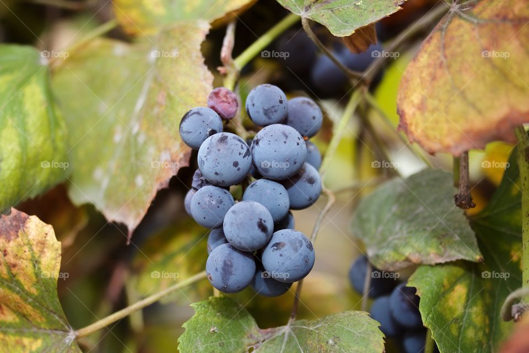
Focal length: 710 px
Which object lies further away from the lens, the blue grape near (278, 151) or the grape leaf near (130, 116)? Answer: The grape leaf.
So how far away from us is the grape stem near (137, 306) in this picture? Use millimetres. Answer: 220 mm.
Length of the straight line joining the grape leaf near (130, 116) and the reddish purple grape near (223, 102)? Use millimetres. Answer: 51 mm.
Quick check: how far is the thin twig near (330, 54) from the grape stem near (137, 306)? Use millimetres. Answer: 100 mm.
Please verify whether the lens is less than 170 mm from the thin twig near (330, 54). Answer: No.
